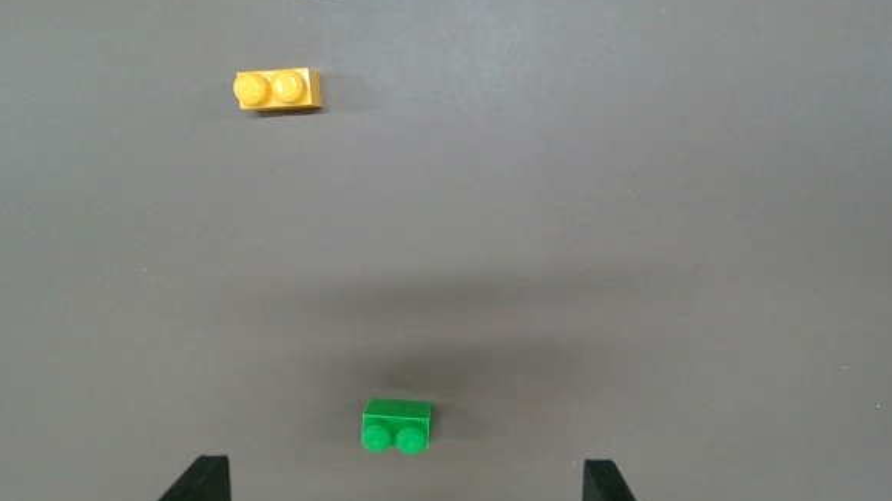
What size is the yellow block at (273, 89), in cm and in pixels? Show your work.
True size ≈ 7.2 cm
Edge pixels: (233, 92), (320, 87)
Size in pixels = sqrt((320 - 233)^2 + (92 - 87)^2) = 87 px
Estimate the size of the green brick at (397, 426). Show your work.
True size ≈ 6.1 cm
Edge pixels: (364, 423), (430, 429)
Size in pixels = sqrt((430 - 364)^2 + (429 - 423)^2) = 66 px
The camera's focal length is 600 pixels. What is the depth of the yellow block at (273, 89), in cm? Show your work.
Depth = focal length * true size / size in pixels = 600 * 7.2 / 87 = 49.7 cm
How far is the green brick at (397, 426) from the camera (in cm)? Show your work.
Depth = focal length * true size / size in pixels = 600 * 6.1 / 66 = 55.5 cm
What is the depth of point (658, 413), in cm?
58.6
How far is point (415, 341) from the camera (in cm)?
58.0
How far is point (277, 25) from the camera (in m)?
0.54
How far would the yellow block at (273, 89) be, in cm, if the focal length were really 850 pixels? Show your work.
Depth = focal length * true size / size in pixels = 850 * 7.2 / 87 = 70.3 cm
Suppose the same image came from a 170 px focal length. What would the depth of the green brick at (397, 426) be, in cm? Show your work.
Depth = focal length * true size / size in pixels = 170 * 6.1 / 66 = 15.7 cm
